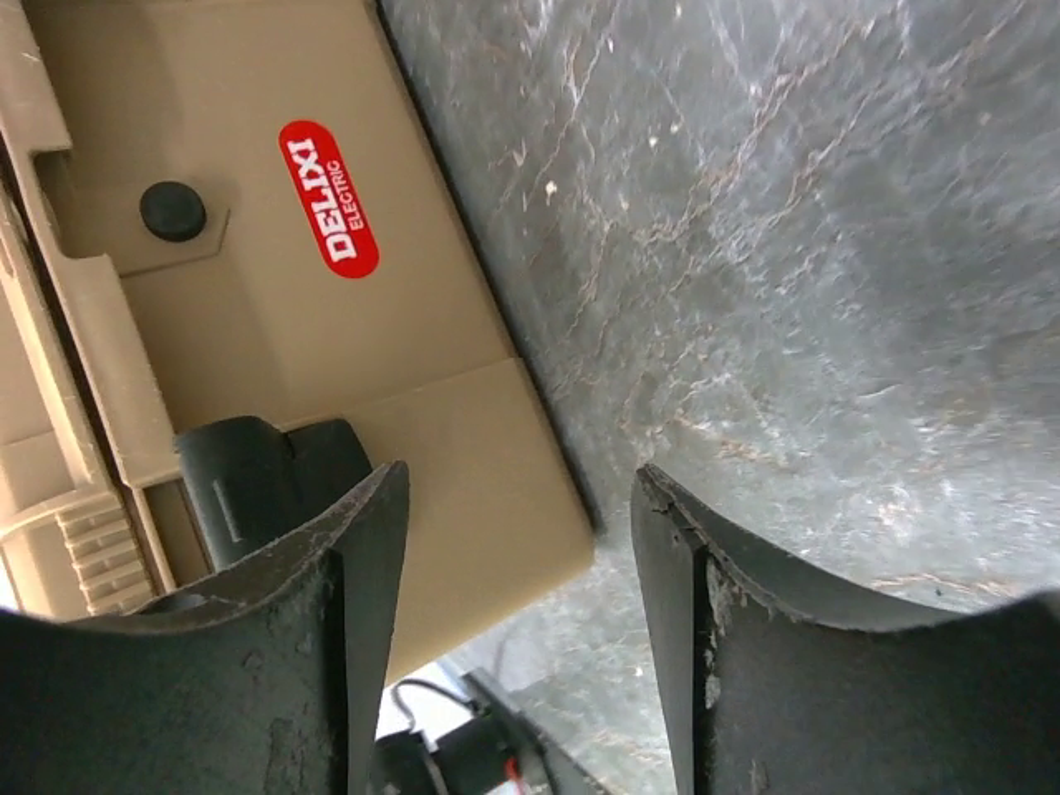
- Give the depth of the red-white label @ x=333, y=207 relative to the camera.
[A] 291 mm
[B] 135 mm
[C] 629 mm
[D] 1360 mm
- A
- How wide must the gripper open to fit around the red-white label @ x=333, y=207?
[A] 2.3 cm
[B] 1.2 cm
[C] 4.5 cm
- A
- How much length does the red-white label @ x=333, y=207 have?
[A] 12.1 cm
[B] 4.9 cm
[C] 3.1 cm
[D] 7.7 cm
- D
